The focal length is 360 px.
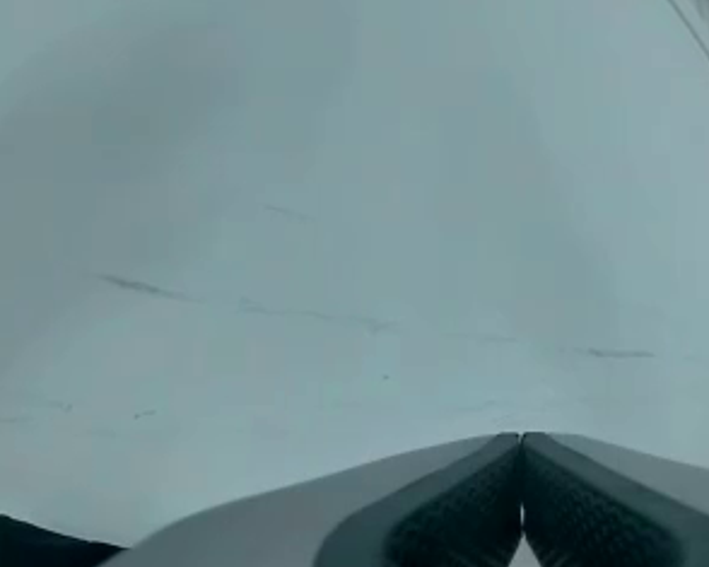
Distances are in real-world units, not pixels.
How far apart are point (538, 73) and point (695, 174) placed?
0.681 metres

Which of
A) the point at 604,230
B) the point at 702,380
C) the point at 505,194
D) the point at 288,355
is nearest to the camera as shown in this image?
the point at 288,355

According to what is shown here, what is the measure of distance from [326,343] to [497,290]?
25.5 cm

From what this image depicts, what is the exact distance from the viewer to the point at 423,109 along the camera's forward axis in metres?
0.446

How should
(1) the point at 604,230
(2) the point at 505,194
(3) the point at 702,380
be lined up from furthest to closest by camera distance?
1. (3) the point at 702,380
2. (1) the point at 604,230
3. (2) the point at 505,194

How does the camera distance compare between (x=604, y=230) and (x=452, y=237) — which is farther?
(x=604, y=230)

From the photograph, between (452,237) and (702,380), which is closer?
(452,237)

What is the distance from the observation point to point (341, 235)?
43.8 cm

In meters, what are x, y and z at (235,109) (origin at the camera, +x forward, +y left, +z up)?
(0.390, 0.136, 0.178)

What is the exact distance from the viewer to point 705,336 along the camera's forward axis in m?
0.774

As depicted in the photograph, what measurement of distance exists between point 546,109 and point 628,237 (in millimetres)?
341

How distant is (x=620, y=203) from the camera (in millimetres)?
582

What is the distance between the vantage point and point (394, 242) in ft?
1.500

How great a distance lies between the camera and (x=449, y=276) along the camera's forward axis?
483 millimetres

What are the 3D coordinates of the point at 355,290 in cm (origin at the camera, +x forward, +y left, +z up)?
(44.9, -0.1, -0.9)

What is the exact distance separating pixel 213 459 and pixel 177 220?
0.832 ft

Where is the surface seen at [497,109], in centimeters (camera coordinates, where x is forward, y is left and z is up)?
(47.7, -19.6, 26.2)

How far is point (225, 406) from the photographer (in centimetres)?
41.8

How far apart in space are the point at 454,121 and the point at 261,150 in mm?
250

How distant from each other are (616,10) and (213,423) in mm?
1017

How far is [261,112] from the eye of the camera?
39.8 centimetres

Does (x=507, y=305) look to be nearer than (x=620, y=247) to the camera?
Yes

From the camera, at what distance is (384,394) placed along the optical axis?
47.0 centimetres
